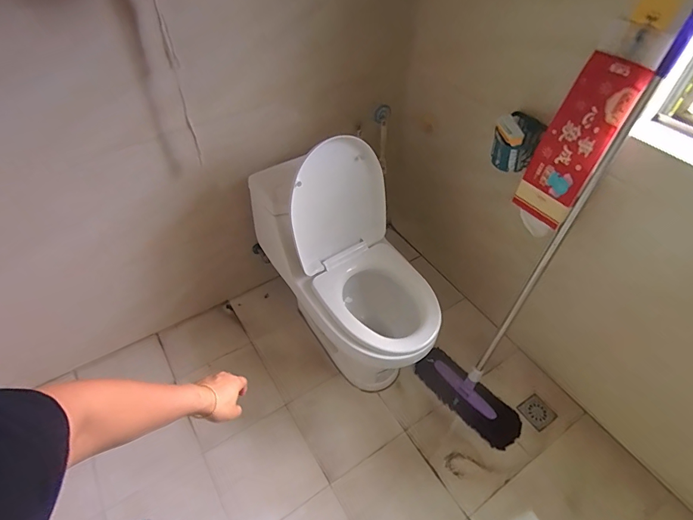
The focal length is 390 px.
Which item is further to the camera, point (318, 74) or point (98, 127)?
point (318, 74)

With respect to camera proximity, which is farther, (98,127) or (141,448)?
(141,448)

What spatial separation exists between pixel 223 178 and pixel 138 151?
26.7cm

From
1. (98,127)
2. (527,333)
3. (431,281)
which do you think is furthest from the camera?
(431,281)

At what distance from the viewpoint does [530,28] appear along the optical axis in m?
1.384

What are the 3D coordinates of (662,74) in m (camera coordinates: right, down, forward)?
(0.658, -0.385, 0.817)

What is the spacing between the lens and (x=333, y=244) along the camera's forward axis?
1296 millimetres

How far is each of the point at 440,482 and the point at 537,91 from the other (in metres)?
1.449

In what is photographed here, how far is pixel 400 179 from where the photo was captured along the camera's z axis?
1.823 m

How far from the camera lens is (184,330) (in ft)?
5.453

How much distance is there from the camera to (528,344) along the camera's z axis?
1616mm

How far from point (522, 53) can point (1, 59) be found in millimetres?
1567

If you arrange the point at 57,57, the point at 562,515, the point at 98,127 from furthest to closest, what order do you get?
the point at 562,515 > the point at 98,127 > the point at 57,57

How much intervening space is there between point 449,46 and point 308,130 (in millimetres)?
599

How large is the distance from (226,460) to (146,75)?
3.908 ft

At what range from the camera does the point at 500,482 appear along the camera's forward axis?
4.216ft

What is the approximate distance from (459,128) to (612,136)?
77.0 cm

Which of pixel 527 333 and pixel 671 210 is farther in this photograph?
pixel 527 333

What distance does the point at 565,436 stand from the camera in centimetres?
140.8

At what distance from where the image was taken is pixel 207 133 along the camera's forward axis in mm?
1238

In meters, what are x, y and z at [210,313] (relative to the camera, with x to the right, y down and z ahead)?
(-0.592, 0.235, 1.710)

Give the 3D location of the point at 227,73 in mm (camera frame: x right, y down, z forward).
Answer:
(-341, -537, 1130)

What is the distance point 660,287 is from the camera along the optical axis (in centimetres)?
130.9
